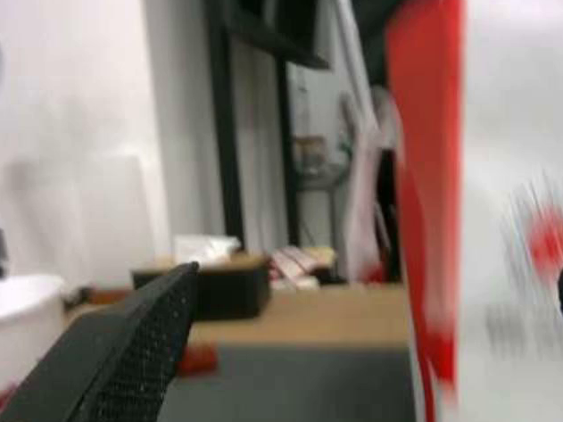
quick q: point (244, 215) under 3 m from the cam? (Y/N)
Y
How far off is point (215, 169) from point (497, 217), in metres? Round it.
Estimated: 0.99 m.
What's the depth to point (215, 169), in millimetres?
Its depth is about 1147 mm.
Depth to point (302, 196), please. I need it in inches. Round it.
It's about 74 in away.
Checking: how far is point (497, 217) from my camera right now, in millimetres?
Point (497, 217) sits about 195 mm away.
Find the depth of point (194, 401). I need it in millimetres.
Somewhere near 559 mm.
